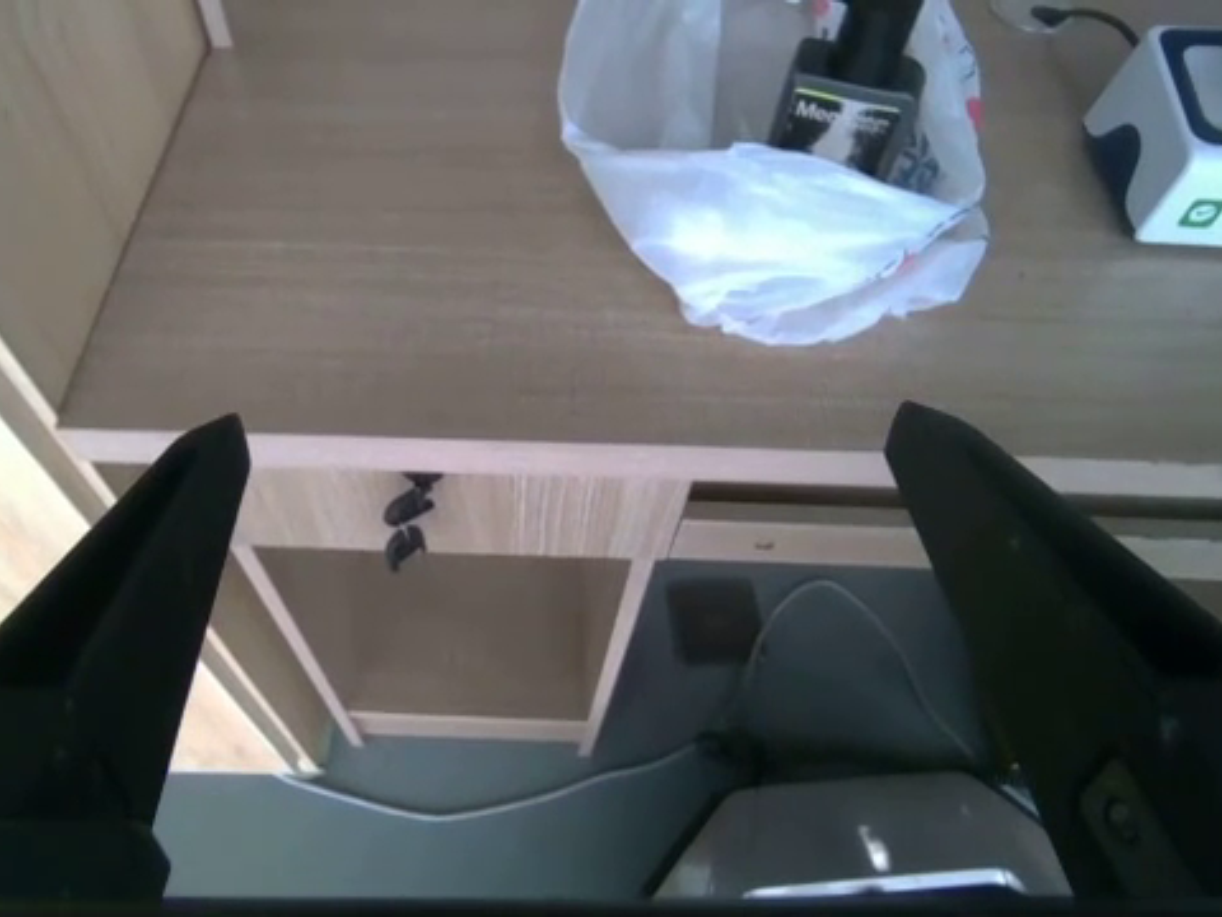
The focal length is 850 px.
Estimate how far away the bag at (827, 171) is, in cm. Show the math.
Actual size ~ 19.5 cm
Edges: (584, 171), (981, 171)
Size in the image = 981 - 584 = 397 px
Distance from the camera = focal length * actual size / size in the image = 850 * 19.5 / 397 = 41.8 cm
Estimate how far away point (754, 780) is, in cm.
98.2
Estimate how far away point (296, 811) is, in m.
0.97
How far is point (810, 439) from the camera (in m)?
0.40
